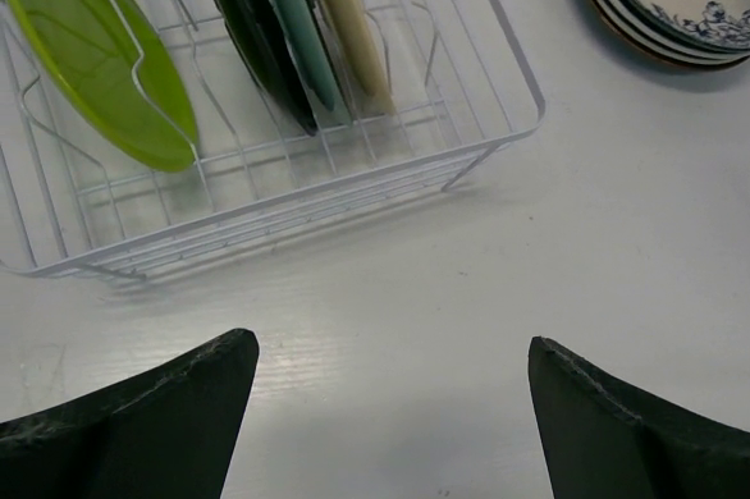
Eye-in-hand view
Which way should the rack at pixel <92, 213> be pushed to move it toward the middle of the photo, left or right? right
To hold on to the part of the lime green plate at pixel <67, 15> with a single half-width crop, which side should I cut away, left or right? right
To bring the lime green plate at pixel <67, 15> to the middle of the view, should the image content be dragged right or left? right
